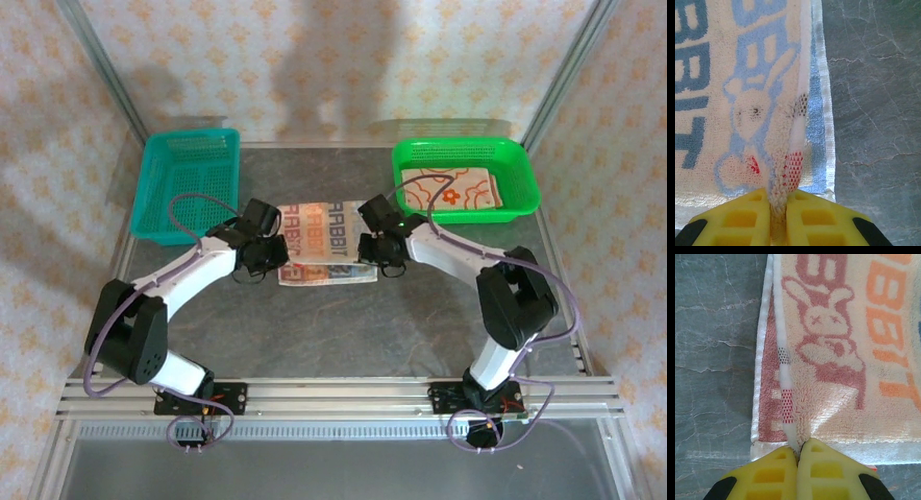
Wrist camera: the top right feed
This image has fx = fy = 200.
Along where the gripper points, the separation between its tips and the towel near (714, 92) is 6.2 cm.
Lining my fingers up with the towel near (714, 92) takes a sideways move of 4.4 cm left.
